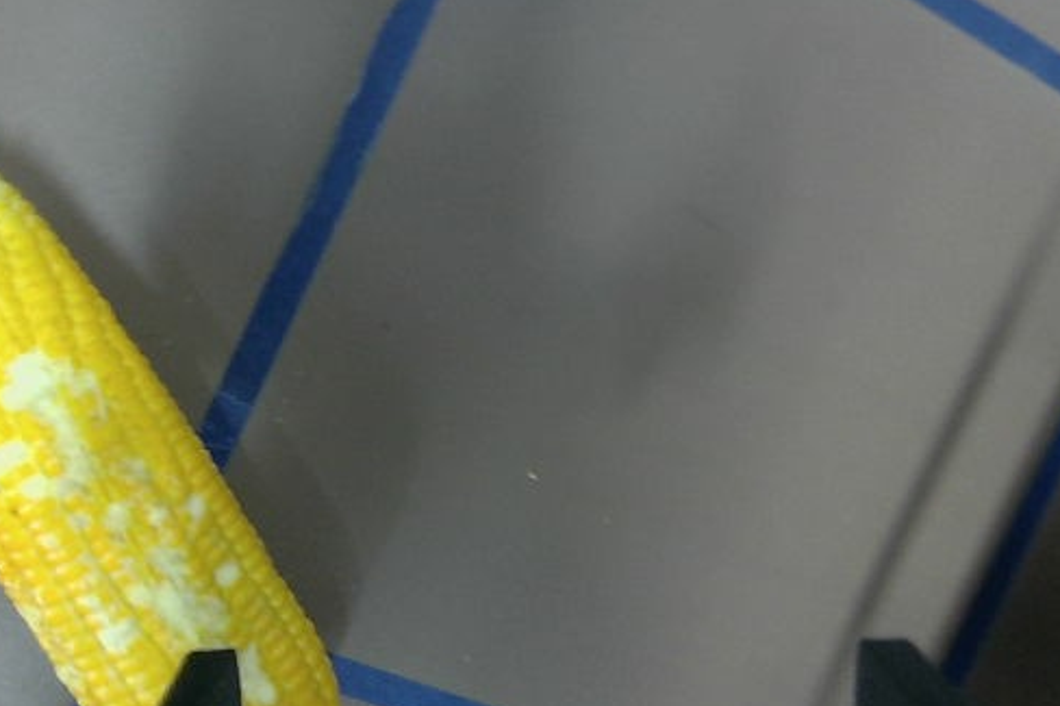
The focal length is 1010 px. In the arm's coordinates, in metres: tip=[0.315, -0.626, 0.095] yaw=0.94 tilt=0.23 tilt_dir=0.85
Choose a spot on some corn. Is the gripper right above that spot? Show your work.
Corn: at (42, 457)
Where the gripper would land: (425, 481)
Error right in the picture ≈ -0.085 m
Error up in the picture ≈ 0.022 m
Picture right, in the arm's axes = (cos(yaw), sin(yaw)) = (cos(0.94), sin(0.94)) = (0.590, 0.808)
Picture up, in the arm's axes = (-sin(yaw), cos(yaw)) = (-0.808, 0.590)
Move = error right × picture right + error up × picture up = -0.085 × (0.590, 0.808) + 0.022 × (-0.808, 0.590) = (-0.068, -0.056) m
Goal = tip + move = (0.315, -0.626) + (-0.068, -0.056) = (0.247, -0.682) m
Distance to move = √((-0.068)² + (-0.056)²) = 0.088 m
Lined up (within 0.02 m)? 0.088 ≥ 0.02, so no
